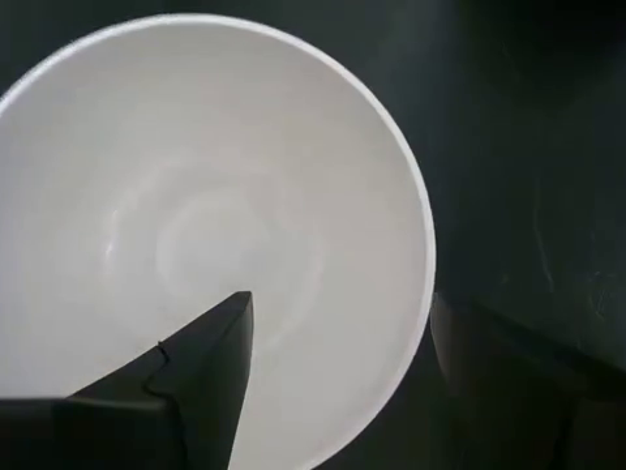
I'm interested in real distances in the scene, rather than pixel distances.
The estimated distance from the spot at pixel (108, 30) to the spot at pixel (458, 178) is 17.4 centimeters.
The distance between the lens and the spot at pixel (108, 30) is 14.1 centimeters.
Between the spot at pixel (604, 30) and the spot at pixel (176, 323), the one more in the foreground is the spot at pixel (176, 323).
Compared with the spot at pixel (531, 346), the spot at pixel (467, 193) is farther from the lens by 15.2 centimeters.
